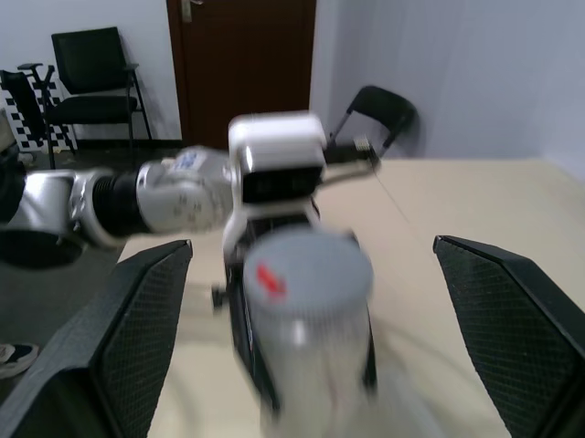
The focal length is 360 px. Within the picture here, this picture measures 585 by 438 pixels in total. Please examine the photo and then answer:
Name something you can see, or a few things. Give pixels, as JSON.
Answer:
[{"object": "lid", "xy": [305, 274]}]

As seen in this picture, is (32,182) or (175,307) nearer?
(175,307)

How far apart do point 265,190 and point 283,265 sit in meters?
0.065

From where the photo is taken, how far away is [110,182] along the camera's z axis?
28.4 cm

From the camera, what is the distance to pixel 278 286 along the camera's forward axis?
0.396 feet

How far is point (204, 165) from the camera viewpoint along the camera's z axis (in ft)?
0.906

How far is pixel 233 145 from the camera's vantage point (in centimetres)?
17.2

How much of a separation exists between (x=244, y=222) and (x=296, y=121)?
6.5 centimetres

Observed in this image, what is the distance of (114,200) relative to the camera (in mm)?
279

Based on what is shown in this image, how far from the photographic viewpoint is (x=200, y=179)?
0.883 ft

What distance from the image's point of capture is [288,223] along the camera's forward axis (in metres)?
0.201

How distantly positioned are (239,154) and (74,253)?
20.8 centimetres

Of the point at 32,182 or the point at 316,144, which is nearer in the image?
the point at 316,144

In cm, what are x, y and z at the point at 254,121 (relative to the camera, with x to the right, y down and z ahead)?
(-1.6, -4.6, 17.3)

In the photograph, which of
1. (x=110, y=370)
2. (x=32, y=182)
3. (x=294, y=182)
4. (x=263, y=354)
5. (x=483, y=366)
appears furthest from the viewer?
(x=32, y=182)

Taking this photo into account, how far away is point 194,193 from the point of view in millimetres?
269

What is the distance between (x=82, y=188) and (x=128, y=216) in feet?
0.148

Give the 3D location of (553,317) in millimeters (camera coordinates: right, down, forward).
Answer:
(46, 17, 61)
